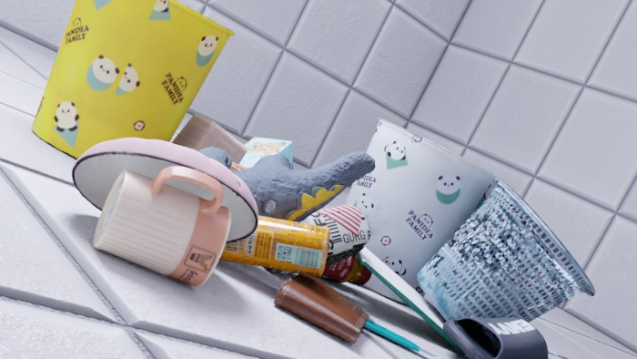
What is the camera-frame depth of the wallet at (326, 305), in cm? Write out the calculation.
Edges: (282, 285), (363, 327)
Actual span parallel to the image plane ≈ 10.4 cm
Apparent span = sqrt((363 - 282)^2 + (327 - 285)^2) = 91 px
Focal length ≈ 840 px
Distance = focal length * actual span / apparent span = 840 * 10.4 / 91 = 96.0 cm
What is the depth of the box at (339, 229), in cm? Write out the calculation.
Edges: (300, 223), (369, 237)
Actual span parallel to the image plane ≈ 9.4 cm
Apparent span = sqrt((369 - 300)^2 + (237 - 223)^2) = 70 px
Distance = focal length * actual span / apparent span = 840 * 9.4 / 70 = 112.8 cm
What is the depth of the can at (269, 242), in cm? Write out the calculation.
Edges: (226, 244), (327, 259)
Actual span parallel to the image plane ≈ 11.7 cm
Apparent span = sqrt((327 - 226)^2 + (259 - 244)^2) = 102 px
Distance = focal length * actual span / apparent span = 840 * 11.7 / 102 = 96.4 cm
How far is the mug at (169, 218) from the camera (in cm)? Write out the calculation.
Edges: (108, 195), (227, 241)
Actual span parallel to the image plane ≈ 11.9 cm
Apparent span = sqrt((227 - 108)^2 + (241 - 195)^2) = 128 px
Distance = focal length * actual span / apparent span = 840 * 11.9 / 128 = 78.1 cm
